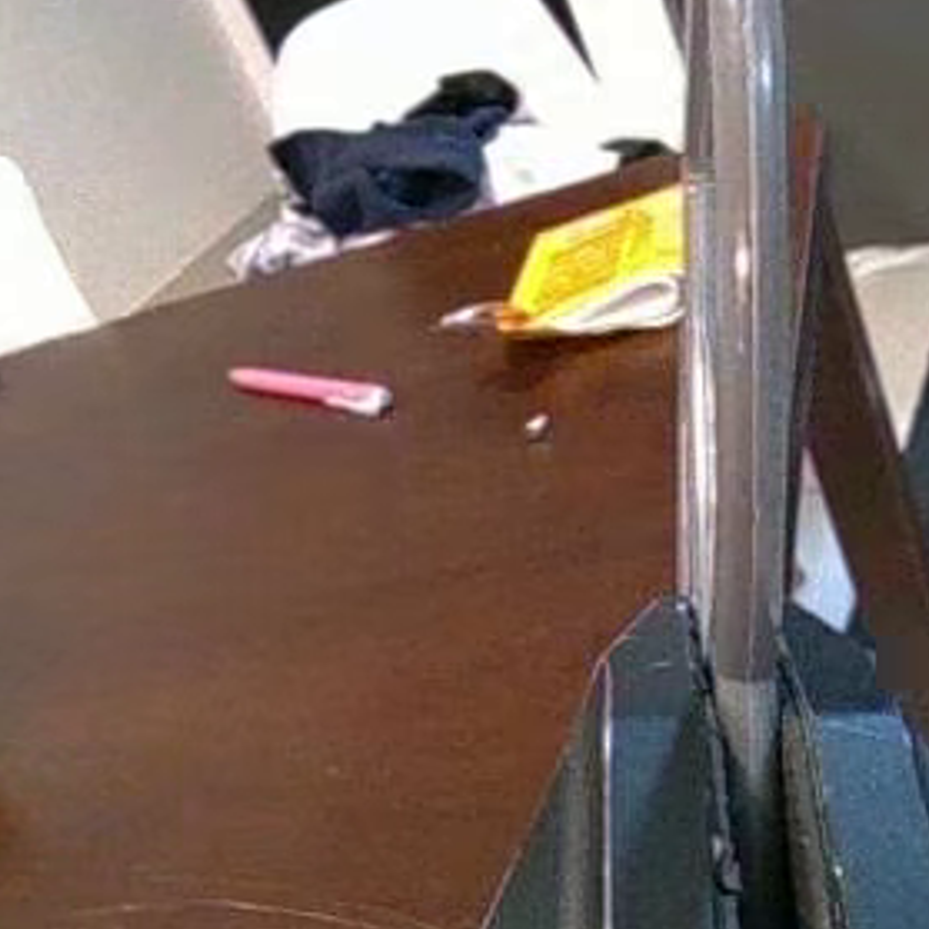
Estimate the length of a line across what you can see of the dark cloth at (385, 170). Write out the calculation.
Physical span ≈ 16.8 cm
Edges: (300, 202), (494, 131)
Span in pixels = √((494 - 300)² + (202 - 131)²) = 207 px
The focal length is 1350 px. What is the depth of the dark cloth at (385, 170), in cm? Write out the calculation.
Distance = focal length × physical span / span in pixels = 1350 × 16.8 / 207 = 109.6 cm
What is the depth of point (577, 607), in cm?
42.4
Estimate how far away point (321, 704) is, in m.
0.433
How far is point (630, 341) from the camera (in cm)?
57.0
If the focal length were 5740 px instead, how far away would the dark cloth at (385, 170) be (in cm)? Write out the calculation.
Distance = focal length × physical span / span in pixels = 5740 × 16.8 / 207 = 465.9 cm
